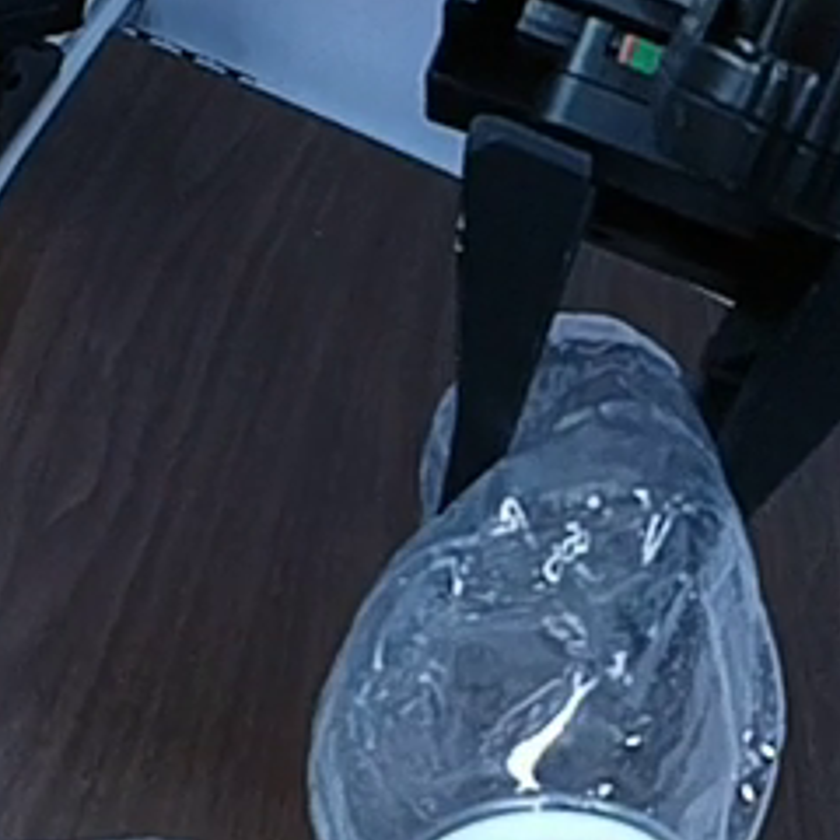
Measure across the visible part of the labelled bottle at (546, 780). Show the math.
Physical size ≈ 5.3 cm
Edge pixels: (316, 747), (763, 813)
Apparent size = √((763 − 316)² + (813 − 747)²) = 452 px
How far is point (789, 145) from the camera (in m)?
0.16
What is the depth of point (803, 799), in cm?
53.4
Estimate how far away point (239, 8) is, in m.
0.67
